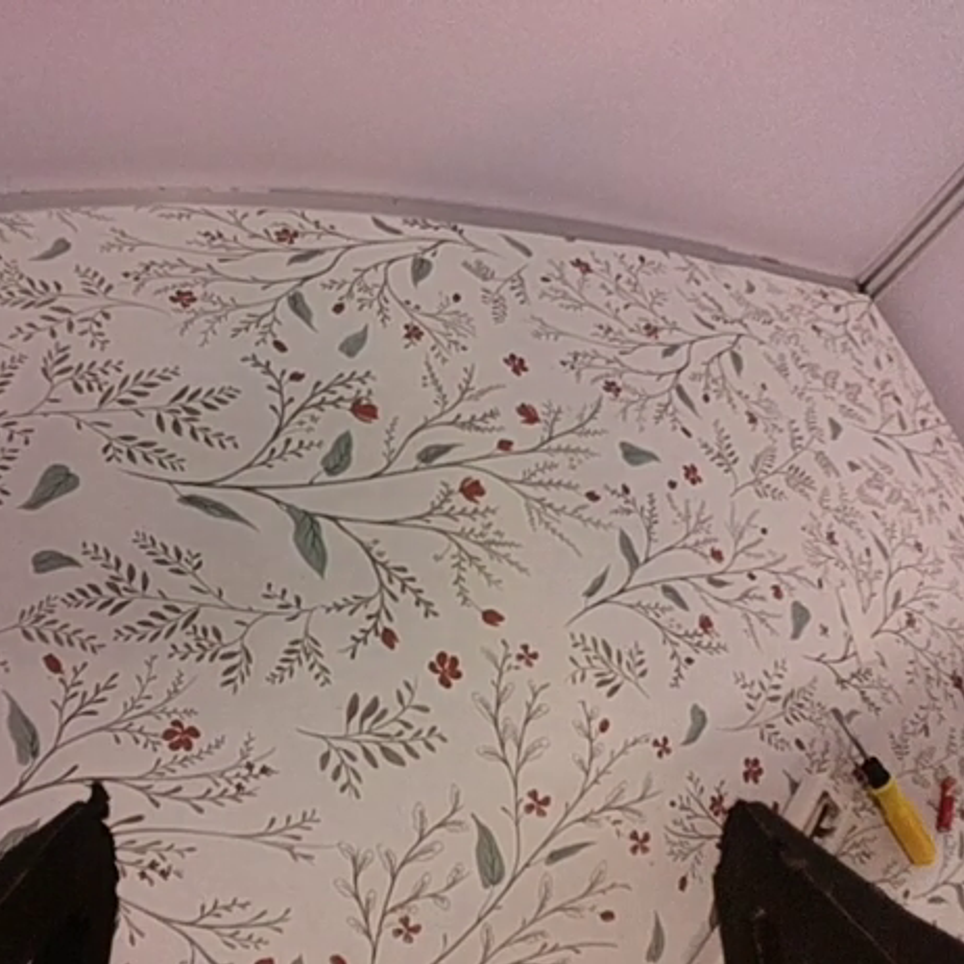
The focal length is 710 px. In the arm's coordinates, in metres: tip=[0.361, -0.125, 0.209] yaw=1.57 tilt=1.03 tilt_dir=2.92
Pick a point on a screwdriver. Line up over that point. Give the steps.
Screwdriver: pixel (902, 818)
Where the gripper would land: (250, 865)
Gap right in the picture ≈ 0.406 m
Gap up in the picture ≈ -0.003 m
Picture right, in the arm's axes = (cos(yaw), sin(yaw)) = (cos(1.57), sin(1.57)) = (0.001, 1.000)
Picture up, in the arm's axes = (-sin(yaw), cos(yaw)) = (-1.000, 0.001)
Move = gap right × picture right + gap up × picture up = 0.406 × (0.001, 1.000) + (-0.003) × (-1.000, 0.001) = (0.003, 0.406) m
Target = tip + move = (0.361, -0.125) + (0.003, 0.406) = (0.364, 0.281) m
Length of the move = √(0.003² + 0.406²) = 0.406 m
Lined up before the move (within 0.02 m)? 0.406 ≥ 0.02, so no
